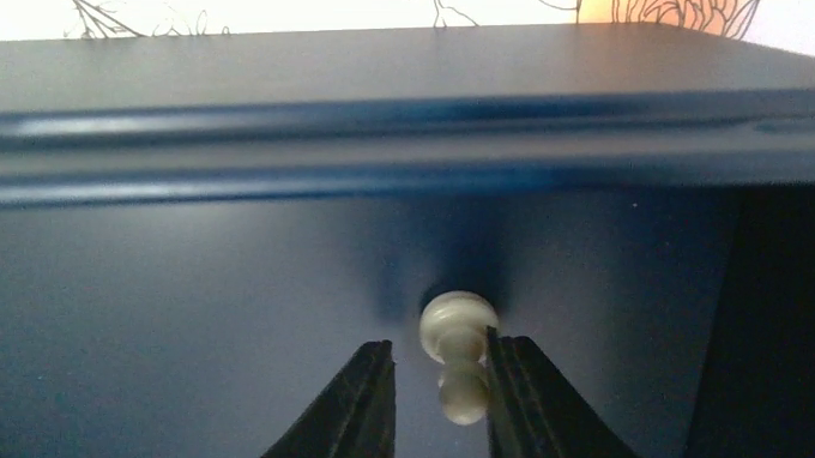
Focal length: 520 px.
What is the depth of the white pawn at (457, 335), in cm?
9.5
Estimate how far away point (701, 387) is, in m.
0.111
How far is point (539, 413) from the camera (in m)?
0.065
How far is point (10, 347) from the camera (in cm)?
10.4
